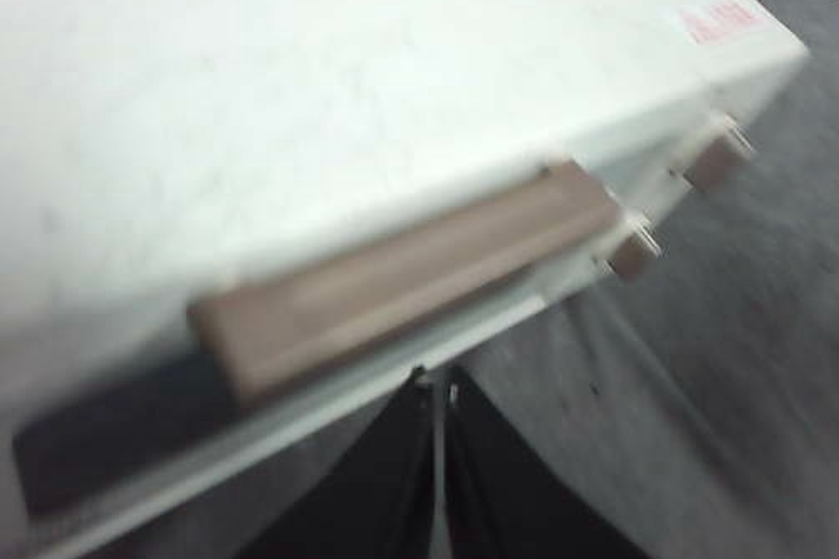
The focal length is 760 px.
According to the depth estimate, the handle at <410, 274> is 8.0in from the camera.
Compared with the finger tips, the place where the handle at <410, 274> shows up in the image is higher.
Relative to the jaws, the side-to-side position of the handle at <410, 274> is 0.3in to the left.
